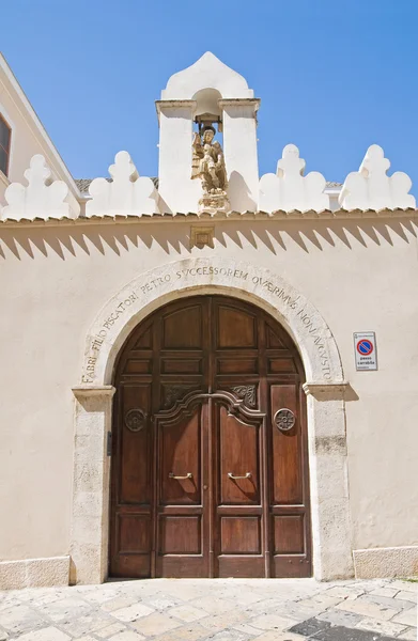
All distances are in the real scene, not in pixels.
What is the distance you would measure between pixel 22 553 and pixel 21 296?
7.96ft

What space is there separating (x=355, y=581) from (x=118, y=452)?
246cm

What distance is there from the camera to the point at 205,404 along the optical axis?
17.2ft

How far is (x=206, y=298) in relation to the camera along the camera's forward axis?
545cm

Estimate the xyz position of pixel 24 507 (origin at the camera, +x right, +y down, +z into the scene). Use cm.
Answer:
(-171, 173, 486)

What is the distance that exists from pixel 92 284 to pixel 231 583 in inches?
122

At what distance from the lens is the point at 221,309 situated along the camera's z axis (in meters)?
5.44

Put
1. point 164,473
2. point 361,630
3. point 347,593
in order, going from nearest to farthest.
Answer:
point 361,630, point 347,593, point 164,473

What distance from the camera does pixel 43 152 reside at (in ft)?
39.0

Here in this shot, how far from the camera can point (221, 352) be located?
5.34 m

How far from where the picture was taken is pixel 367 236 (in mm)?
5293

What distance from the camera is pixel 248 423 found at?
5.18m

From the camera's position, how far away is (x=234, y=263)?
5.27 metres

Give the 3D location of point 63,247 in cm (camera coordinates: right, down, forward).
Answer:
(-148, -75, 537)

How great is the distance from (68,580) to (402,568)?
299 centimetres

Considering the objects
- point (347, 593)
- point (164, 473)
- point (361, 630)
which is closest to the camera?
point (361, 630)

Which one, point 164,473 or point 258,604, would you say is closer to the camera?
point 258,604

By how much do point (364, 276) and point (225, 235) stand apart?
145cm

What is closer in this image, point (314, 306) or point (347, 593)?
point (347, 593)

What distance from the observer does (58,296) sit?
527cm

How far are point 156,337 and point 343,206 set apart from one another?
238 cm

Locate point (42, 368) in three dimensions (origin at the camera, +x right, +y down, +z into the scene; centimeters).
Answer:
(-163, 46, 514)

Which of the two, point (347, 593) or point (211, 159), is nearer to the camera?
point (347, 593)
